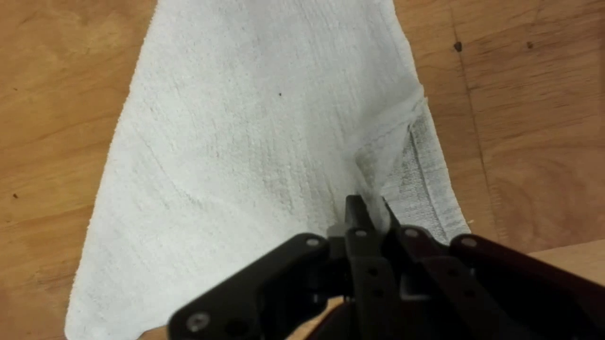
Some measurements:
Please report the distance between the lens and the spot at x=537, y=248. In metres, please. -> About 0.244 meters
Depth estimate for the spot at x=332, y=248, please. In metres, please. -> About 0.127 meters
Depth ordering question: the spot at x=9, y=118 in front of the spot at x=446, y=27 relative to the camera? Yes or no? -> No
Depth comparison between the spot at x=428, y=75 and the spot at x=103, y=106: which is farther? -> The spot at x=103, y=106
I want to know how far the spot at x=465, y=231 is from the camera. In metres, please. -> About 0.246 meters
What's the straight distance from the spot at x=537, y=248 over to the spot at x=9, y=118, in metres? -> About 0.426 meters
